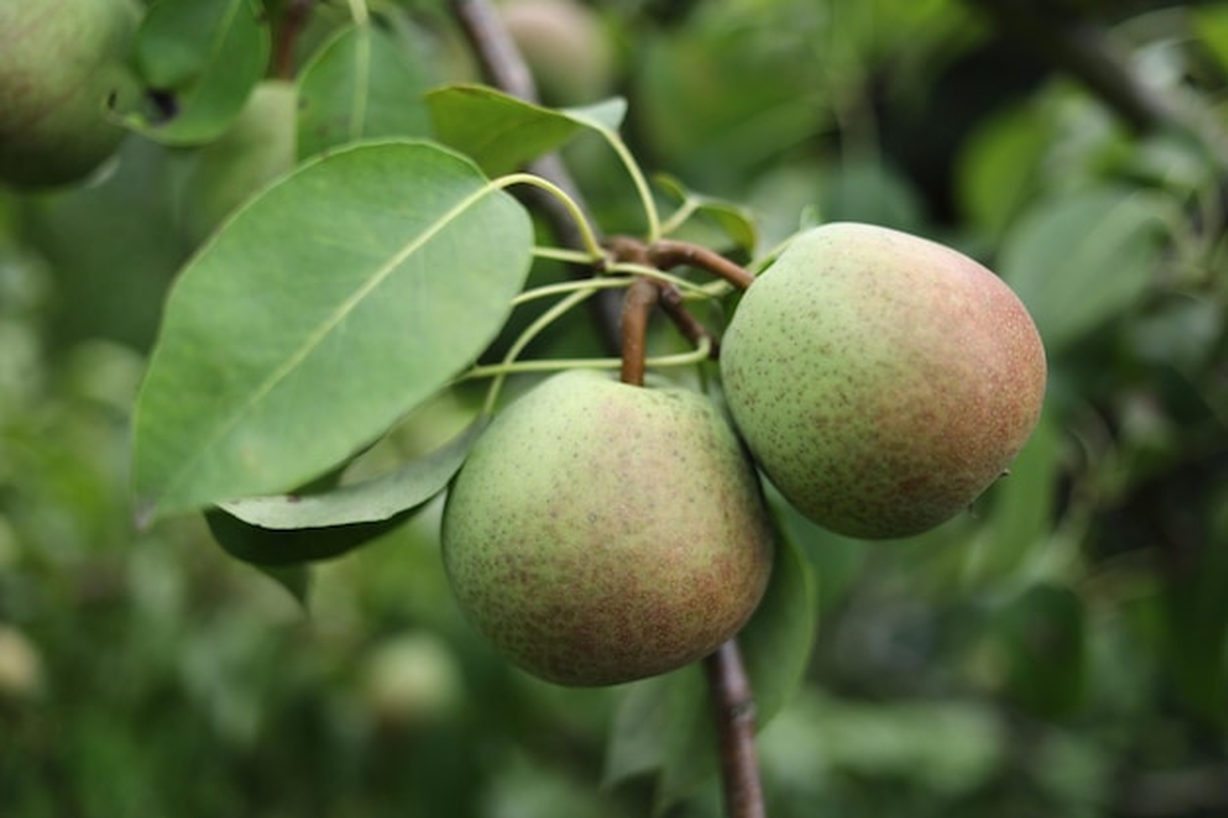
Planning a pinch grasp on the pear stem at column 636, row 328: how wide is it in inches?
0.2
Does the leaf at column 322, row 322 surpass 1.4 inches in width?
Yes.
Could a parallel gripper set to 2 inches close around the green pear at column 609, row 532?
No.
